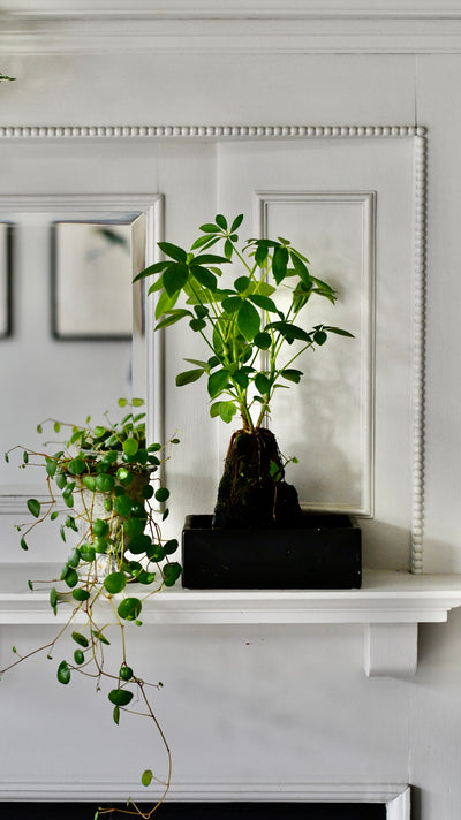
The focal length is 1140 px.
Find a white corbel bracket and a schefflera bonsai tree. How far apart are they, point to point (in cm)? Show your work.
White corbel bracket: at (391, 650), depth ≈ 156.1 cm
Schefflera bonsai tree: at (243, 350), depth ≈ 152.7 cm
Difference in the image plane ≈ 45.4 cm
Depth difference = 156.1 − 152.7 = 3.4 cm
Distance = √(difference in the image plane² + depth difference²) = √(45.4² + 3.4²) = 45.5 cm
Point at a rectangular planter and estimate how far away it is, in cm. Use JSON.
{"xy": [272, 554], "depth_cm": 150.3}
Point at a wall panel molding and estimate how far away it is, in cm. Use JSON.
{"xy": [364, 311], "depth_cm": 161.4}
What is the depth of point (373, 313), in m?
1.62
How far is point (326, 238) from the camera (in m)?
1.61
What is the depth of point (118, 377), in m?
1.66
